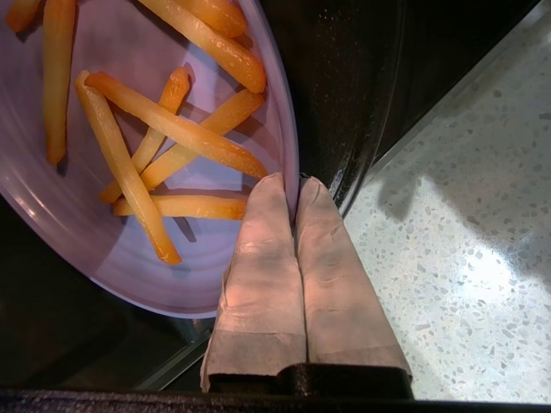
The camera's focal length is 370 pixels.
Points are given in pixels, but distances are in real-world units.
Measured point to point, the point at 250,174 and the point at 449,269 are 4.4 inches apart.
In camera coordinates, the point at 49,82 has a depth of 6.5 inches.
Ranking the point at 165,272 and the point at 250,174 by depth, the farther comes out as the point at 165,272.
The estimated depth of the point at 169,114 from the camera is 5.6 inches.
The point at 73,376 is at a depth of 9.4 inches.
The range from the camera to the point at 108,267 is 7.9 inches.
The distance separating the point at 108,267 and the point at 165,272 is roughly 1.4 inches.
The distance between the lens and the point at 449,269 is 7.2 inches.
